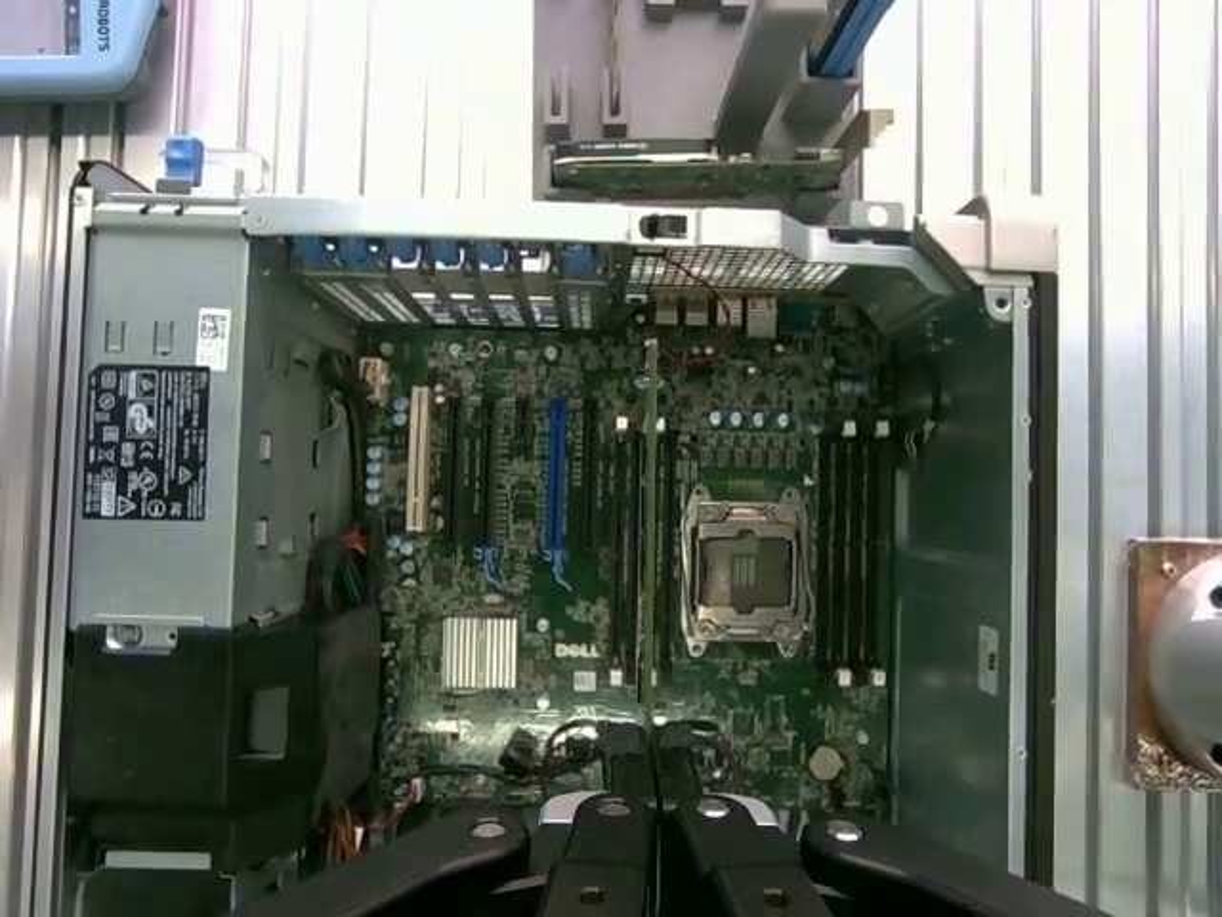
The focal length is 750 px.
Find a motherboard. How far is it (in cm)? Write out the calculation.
Pixel: (634, 516)
Edge pixels: (377, 555), (888, 555)
Size in the image = 888 - 377 = 511 px
True size ≈ 31.2 cm
Distance = focal length · true size / size in the image = 750 · 31.2 / 511 = 45.8 cm
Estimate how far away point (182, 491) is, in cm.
31.1
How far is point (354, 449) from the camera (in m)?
0.453
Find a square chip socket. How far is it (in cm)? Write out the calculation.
Pixel: (745, 549)
Edge pixels: (746, 503), (746, 640)
Size in the image = 640 - 503 = 137 px
True size ≈ 8.3 cm
Distance = focal length · true size / size in the image = 750 · 8.3 / 137 = 45.4 cm
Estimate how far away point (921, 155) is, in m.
0.497
